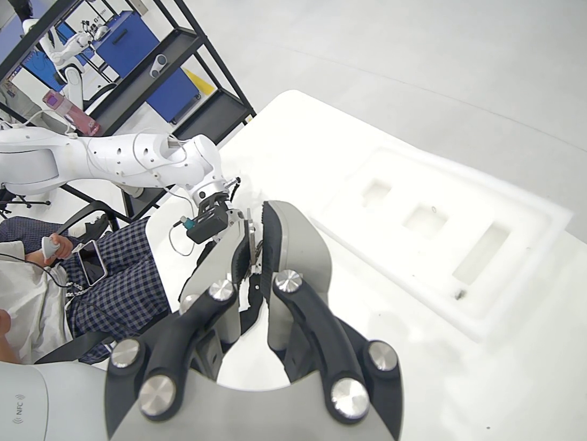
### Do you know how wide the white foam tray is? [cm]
29.1 centimetres

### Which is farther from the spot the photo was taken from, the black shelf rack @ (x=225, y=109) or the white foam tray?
The black shelf rack

